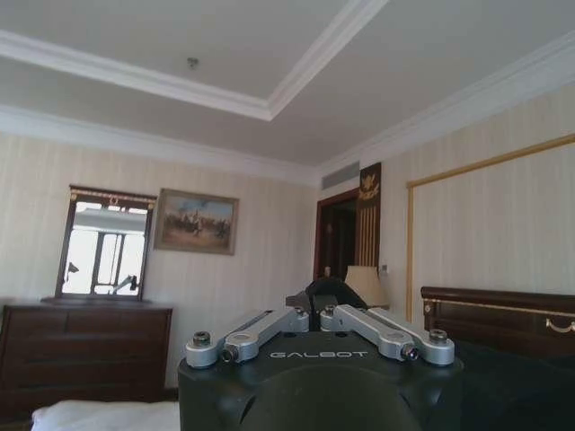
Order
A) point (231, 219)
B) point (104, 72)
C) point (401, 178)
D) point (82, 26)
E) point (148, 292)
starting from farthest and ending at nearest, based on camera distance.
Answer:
1. point (231, 219)
2. point (148, 292)
3. point (401, 178)
4. point (104, 72)
5. point (82, 26)

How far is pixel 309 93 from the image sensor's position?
2.540 meters

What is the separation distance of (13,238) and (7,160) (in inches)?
26.73

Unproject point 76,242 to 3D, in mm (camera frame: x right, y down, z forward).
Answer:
(-1878, 204, 3112)

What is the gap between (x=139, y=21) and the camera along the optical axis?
2.033 metres

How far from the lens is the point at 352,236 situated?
3905mm

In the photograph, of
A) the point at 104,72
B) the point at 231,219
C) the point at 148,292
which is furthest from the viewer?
the point at 231,219

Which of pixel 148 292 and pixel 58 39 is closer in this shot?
pixel 58 39

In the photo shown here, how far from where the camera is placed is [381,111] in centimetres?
273.6

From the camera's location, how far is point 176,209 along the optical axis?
139.00 inches

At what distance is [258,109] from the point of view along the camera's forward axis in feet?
9.617

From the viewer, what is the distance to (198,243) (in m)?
3.583

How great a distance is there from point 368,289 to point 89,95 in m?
2.626

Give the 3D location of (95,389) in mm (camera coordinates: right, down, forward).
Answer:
(-1475, 1295, 2677)

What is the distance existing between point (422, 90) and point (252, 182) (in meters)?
2.056

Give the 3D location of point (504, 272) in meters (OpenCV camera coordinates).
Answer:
(1.218, 0.297, 1.983)

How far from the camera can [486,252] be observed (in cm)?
210.4

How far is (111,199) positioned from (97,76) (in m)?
1.172

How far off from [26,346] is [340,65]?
2.924m

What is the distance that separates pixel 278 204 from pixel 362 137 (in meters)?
1.242

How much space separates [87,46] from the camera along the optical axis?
2305 millimetres

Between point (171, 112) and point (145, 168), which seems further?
point (145, 168)

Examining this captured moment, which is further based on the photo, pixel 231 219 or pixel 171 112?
pixel 231 219
